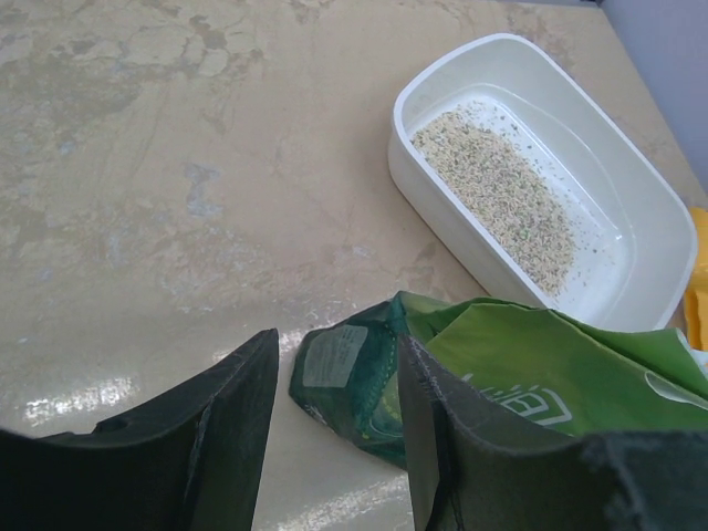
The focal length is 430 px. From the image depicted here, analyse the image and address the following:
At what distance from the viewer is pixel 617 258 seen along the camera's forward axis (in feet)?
1.818

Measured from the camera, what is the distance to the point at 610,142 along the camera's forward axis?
1.734 ft

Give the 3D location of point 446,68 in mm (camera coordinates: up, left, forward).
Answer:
(219, -93, 466)

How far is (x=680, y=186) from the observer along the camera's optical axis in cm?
66.6

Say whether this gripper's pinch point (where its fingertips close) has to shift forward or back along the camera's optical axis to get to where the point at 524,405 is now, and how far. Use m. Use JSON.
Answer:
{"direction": "forward", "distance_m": 0.046}

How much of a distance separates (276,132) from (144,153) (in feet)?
0.425

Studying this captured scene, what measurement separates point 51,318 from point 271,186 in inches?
8.51

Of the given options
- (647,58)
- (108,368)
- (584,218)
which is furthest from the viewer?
(647,58)

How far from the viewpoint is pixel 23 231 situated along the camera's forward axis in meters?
0.341

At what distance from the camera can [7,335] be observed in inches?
12.40

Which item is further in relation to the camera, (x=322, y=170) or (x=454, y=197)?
(x=322, y=170)

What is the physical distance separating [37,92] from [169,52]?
0.128 m

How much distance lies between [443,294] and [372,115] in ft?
0.735

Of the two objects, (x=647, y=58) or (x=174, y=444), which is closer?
(x=174, y=444)

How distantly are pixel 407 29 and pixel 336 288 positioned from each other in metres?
0.385

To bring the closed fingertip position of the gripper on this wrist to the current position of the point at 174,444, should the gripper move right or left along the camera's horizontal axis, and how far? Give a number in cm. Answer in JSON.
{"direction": "left", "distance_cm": 1.9}

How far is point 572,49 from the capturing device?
692 mm

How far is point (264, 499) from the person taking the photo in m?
0.336

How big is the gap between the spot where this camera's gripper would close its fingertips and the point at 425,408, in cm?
6.5

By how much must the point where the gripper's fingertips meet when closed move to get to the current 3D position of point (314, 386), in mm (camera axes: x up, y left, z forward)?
(-62, 26, 170)

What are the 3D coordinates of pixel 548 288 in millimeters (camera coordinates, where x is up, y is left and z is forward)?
(-22, -217, 499)

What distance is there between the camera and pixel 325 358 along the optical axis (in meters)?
0.319

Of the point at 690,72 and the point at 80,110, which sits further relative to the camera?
the point at 690,72

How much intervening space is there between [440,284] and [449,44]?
357mm

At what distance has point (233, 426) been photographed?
0.091 m

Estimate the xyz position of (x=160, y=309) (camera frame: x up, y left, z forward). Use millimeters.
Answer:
(-33, 166, 357)

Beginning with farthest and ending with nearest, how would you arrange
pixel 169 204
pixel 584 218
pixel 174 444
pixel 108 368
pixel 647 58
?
pixel 647 58
pixel 584 218
pixel 169 204
pixel 108 368
pixel 174 444
